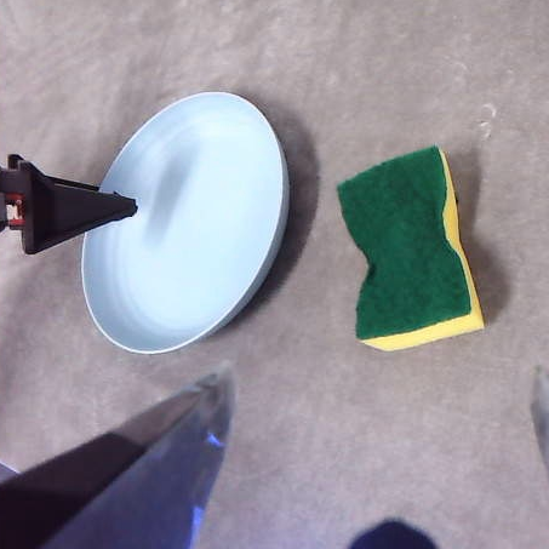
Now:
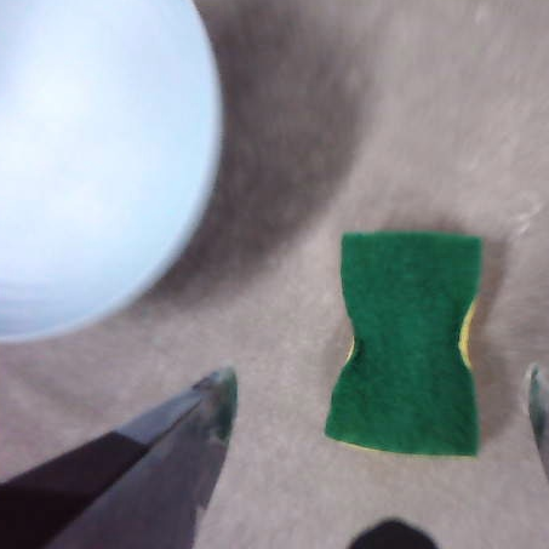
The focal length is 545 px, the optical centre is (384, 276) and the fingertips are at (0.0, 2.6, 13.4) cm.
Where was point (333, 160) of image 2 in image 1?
[333, 144]
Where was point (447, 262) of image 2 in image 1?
[416, 174]
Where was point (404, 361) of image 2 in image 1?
[399, 259]
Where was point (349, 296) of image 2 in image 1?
[353, 230]
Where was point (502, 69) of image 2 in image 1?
[441, 16]
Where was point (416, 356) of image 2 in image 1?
[406, 252]
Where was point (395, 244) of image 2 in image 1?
[373, 175]
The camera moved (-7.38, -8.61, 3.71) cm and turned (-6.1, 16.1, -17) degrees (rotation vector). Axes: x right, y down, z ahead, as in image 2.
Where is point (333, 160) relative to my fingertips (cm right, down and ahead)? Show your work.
Same point in image 1: (333, 144)
Lens distortion: small
Corrected for the turn = (333, 144) rotated by (6.1, -16.1, 17) degrees = (223, 37)
Parallax in y = 37 - 160 = -123 px
Pixels from centre = 37 - 276 = -239 px
Depth = (focal length * move down - pixels from centre * move ahead) / parallax = (545 * (-8.61) - (-239) * 3.71) / (-123) = (-4692.45 - (-886.69)) / (-123) = -3805.76 / (-123) = 30.9 cm
Right of the camera = (x - centre x) * depth / focal length = (333 - 384) * 30.9 / 545 = -2.9 cm
Down from the camera = (y - centre y) * depth / focal length = (160 - 276) * 30.9 / 545 = -6.6 cm
From the fingertips = (right, down, depth) - fingertips = (-2.9, -6.6, 30.9) - (0.0, 2.6, 13.4) = (-2.9, -9.2, 17.5) cm
Is that point where the fingertips would close? no
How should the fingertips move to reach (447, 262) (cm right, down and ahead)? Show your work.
Same point in image 1: (416, 174)
Lens distortion: small
Corrected for the turn = (416, 174) rotated by (6.1, -16.1, 17) degrees = (301, 102)
Parallax in y = 102 - 262 = -160 px
Pixels from centre = 102 - 276 = -174 px
Depth = (focal length * move down - pixels from centre * move ahead) / parallax = (545 * (-8.61) - (-174) * 3.71) / (-160) = (-4692.45 - (-645.54)) / (-160) = -4046.91 / (-160) = 25.3 cm
Right of the camera = (x - centre x) * depth / focal length = (447 - 384) * 25.3 / 545 = 2.9 cm
Down from the camera = (y - centre y) * depth / focal length = (262 - 276) * 25.3 / 545 = -0.6 cm
From the fingertips = (right, down, depth) - fingertips = (2.9, -0.6, 25.3) - (0.0, 2.6, 13.4) = (2.9, -3.2, 11.9) cm
Is that point where the fingertips would close? no
